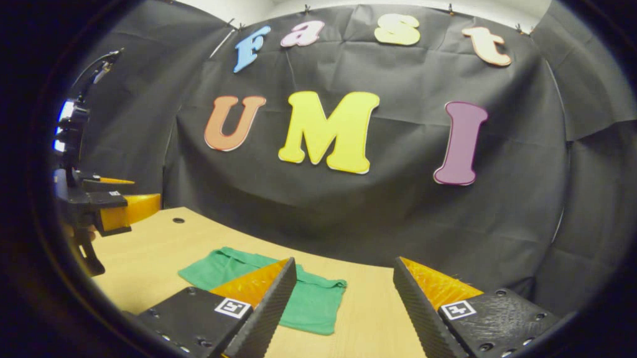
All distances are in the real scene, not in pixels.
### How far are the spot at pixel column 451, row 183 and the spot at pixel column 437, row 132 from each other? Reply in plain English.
A straight line from the spot at pixel column 451, row 183 to the spot at pixel column 437, row 132 would be 18.7 centimeters long.

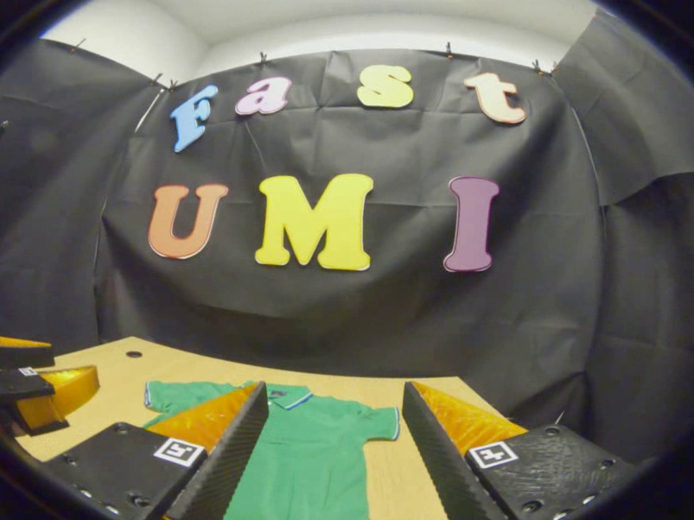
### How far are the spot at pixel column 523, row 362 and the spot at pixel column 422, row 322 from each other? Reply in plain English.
A straight line from the spot at pixel column 523, row 362 to the spot at pixel column 422, row 322 would be 35.4 centimeters long.

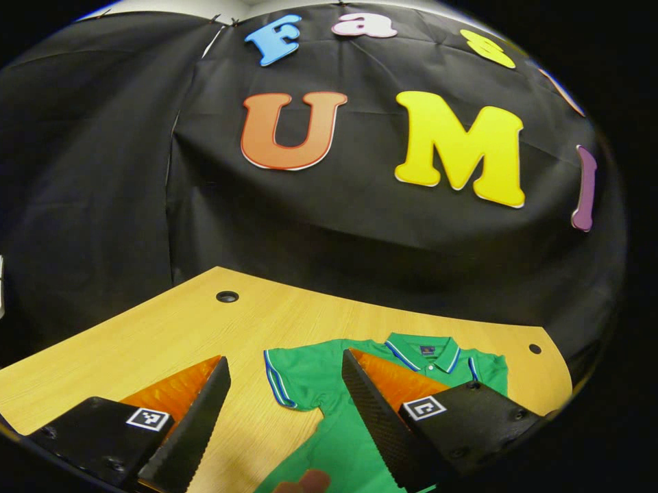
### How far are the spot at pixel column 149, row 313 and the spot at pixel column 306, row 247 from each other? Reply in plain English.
A straight line from the spot at pixel column 149, row 313 to the spot at pixel column 306, row 247 would be 44.1 centimeters long.

